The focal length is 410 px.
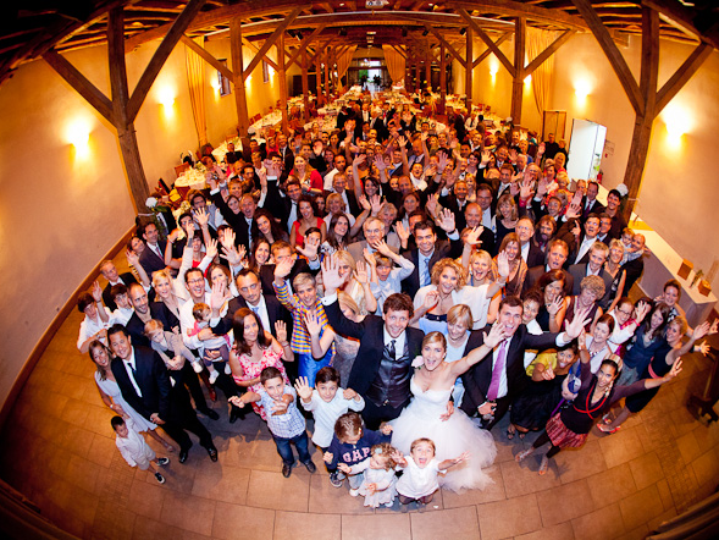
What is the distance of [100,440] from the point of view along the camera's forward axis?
3797mm

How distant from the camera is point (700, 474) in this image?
3.13 meters

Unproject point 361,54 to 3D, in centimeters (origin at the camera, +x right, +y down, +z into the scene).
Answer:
(26, -1883, 3550)

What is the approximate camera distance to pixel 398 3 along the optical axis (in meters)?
10.2

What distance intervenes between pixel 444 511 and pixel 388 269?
73.7 inches

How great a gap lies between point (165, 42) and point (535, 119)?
1172 centimetres

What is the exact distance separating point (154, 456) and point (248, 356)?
1.28 meters

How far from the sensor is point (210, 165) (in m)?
7.10

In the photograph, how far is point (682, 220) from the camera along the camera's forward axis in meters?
6.08

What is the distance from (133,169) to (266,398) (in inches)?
140

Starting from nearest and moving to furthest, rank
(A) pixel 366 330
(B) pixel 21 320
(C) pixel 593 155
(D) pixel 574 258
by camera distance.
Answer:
(A) pixel 366 330
(D) pixel 574 258
(B) pixel 21 320
(C) pixel 593 155

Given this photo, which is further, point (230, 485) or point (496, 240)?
point (496, 240)

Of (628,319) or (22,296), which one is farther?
(22,296)

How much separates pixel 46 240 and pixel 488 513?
5990mm

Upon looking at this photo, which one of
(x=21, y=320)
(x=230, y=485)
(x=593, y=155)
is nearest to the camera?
(x=230, y=485)

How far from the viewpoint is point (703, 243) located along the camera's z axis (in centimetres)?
554

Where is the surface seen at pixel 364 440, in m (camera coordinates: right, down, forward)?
(0.04, 1.12, 2.65)

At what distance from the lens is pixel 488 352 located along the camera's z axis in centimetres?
266

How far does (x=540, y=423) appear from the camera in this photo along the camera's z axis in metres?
3.27

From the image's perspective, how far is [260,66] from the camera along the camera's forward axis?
684 inches

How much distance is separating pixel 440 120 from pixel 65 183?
37.0 ft

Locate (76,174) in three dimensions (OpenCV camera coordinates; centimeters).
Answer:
(-420, -142, 622)
